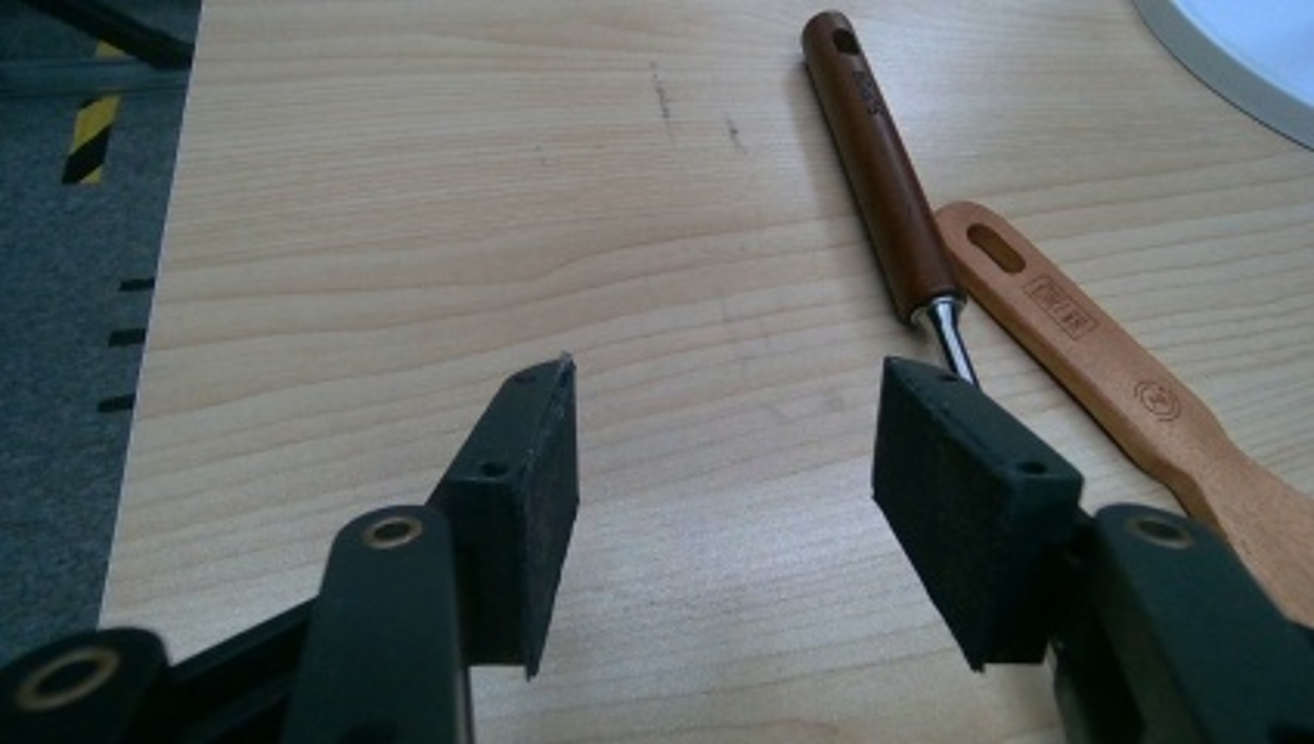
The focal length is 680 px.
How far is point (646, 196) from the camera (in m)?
0.206
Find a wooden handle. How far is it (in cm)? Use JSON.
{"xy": [1151, 413], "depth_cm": 17.0}
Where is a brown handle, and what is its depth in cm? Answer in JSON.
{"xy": [878, 165], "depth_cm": 20.1}
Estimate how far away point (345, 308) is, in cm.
17.8
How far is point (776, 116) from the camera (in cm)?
23.0
